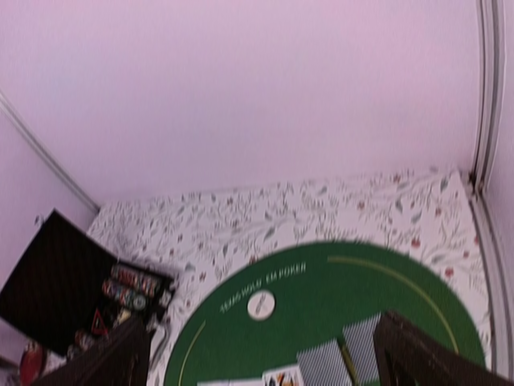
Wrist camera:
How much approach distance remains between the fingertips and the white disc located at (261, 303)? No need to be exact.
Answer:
239 millimeters
